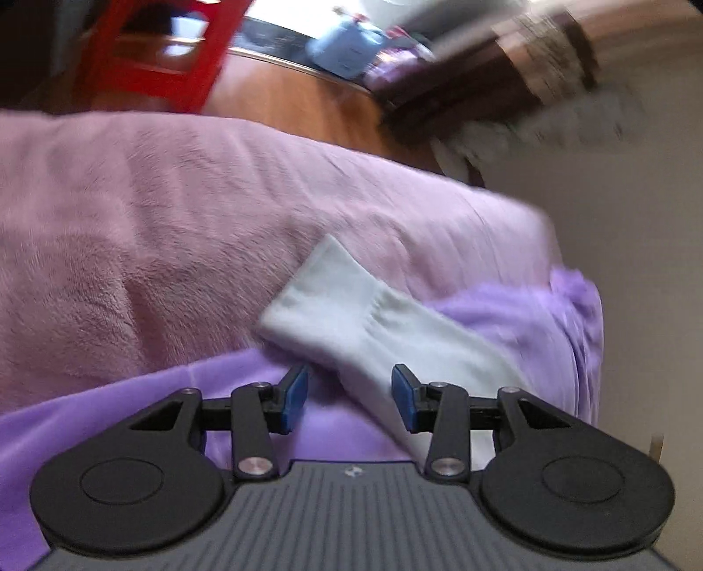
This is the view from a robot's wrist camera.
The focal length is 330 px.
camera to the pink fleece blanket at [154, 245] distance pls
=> Roughly 14.6 centimetres from the viewpoint.
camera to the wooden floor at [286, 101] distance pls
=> Roughly 83.1 centimetres from the viewpoint.
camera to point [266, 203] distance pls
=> Roughly 20.4 centimetres from the viewpoint.
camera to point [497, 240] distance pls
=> Roughly 49.0 centimetres from the viewpoint.
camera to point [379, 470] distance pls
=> Roughly 5.9 centimetres from the viewpoint.
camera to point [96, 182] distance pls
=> Roughly 13.1 centimetres from the viewpoint.
